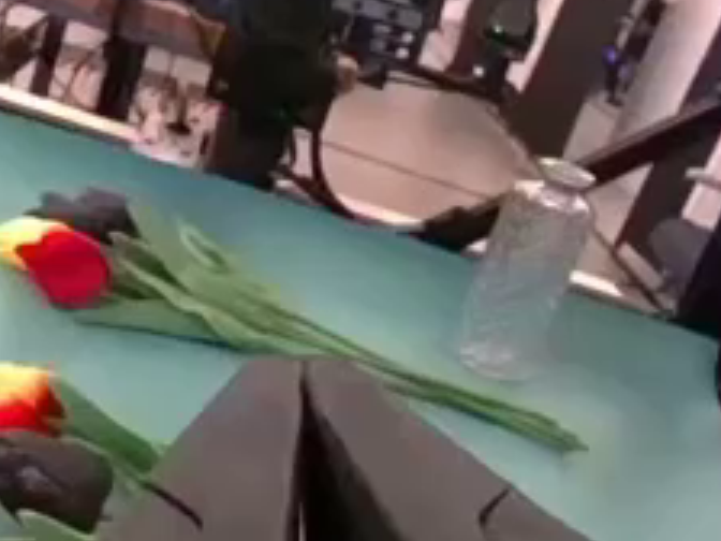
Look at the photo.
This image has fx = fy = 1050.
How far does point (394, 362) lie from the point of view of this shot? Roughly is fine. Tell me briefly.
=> 62 centimetres from the camera.
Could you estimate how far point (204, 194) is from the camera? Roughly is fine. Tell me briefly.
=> About 74 centimetres from the camera.
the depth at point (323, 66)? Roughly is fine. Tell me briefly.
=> That's 72 centimetres.
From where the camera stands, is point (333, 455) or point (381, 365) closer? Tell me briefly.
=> Pretty sure it's point (333, 455).
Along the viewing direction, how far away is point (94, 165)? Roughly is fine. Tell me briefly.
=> The depth is 72 centimetres.
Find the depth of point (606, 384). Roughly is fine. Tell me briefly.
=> Point (606, 384) sits about 71 centimetres away.
